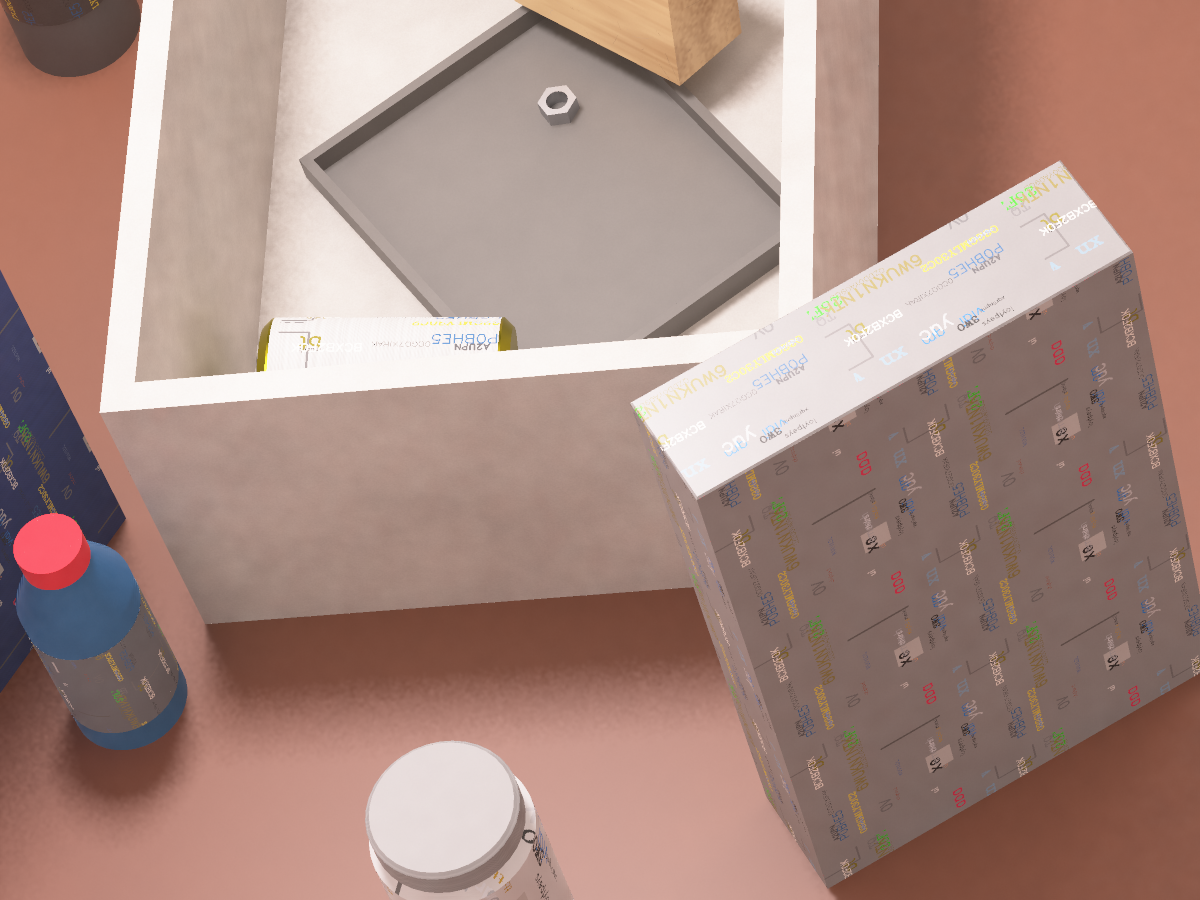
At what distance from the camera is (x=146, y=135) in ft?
7.335

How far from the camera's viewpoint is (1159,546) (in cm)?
209.5

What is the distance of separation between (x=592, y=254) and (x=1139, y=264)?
9.82 inches

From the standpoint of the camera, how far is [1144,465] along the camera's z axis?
2046 mm

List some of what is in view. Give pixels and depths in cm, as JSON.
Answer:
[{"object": "tray", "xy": [555, 198], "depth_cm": 238.1}, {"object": "box", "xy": [935, 521], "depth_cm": 200.2}]

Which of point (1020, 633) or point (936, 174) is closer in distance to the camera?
point (1020, 633)

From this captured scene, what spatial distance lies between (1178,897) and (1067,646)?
0.374 ft

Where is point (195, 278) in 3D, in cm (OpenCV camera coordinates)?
(-17.7, -7.5, 227.4)

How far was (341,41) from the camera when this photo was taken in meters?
2.462

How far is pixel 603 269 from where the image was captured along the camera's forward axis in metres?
2.354

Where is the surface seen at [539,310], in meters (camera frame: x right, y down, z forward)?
(-0.027, -0.063, 2.348)

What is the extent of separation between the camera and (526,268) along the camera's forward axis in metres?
2.363

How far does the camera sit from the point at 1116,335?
6.468 feet

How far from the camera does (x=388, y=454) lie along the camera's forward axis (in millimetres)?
2178

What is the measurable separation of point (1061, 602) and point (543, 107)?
1.433 ft

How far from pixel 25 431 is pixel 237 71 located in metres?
0.231

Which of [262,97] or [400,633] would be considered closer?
[400,633]

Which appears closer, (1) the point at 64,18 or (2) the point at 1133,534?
(2) the point at 1133,534
